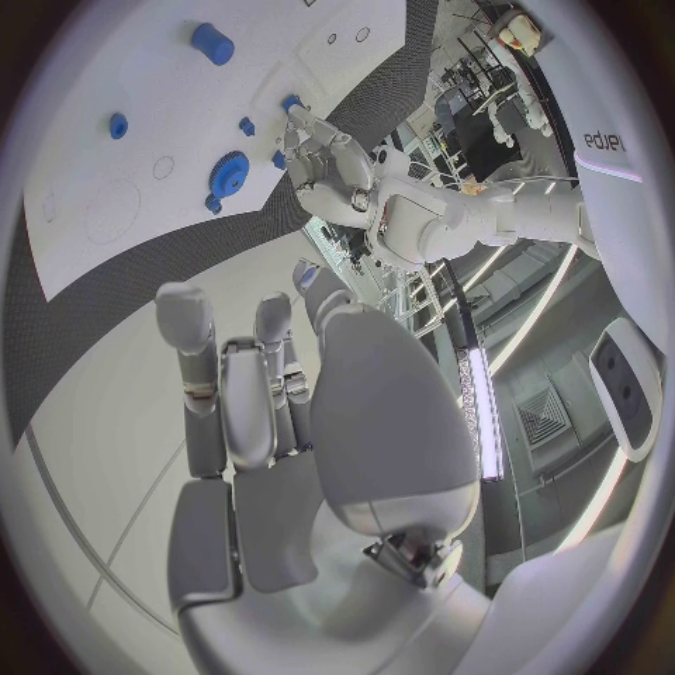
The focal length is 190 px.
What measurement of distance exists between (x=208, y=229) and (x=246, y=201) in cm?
8.5

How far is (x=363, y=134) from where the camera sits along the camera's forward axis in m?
0.400

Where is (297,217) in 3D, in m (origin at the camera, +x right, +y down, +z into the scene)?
(-0.121, -0.348, 0.630)

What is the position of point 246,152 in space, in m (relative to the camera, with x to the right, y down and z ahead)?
(-0.118, -0.208, 0.204)

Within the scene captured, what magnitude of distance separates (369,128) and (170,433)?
138.7 cm

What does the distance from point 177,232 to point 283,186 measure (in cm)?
24.9

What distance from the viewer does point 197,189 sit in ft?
0.605

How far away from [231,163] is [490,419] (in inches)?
31.22

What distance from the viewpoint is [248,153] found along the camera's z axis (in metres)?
0.209

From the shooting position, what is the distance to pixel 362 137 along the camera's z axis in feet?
1.355

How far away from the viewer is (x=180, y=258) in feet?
0.870

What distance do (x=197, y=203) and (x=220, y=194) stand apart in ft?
0.116

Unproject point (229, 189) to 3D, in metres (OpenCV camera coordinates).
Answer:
(-0.140, -0.165, 0.212)

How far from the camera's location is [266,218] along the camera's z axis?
449 millimetres

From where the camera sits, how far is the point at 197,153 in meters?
0.142

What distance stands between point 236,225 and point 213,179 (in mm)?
181

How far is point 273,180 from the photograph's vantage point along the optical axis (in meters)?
0.322

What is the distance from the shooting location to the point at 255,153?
0.219m
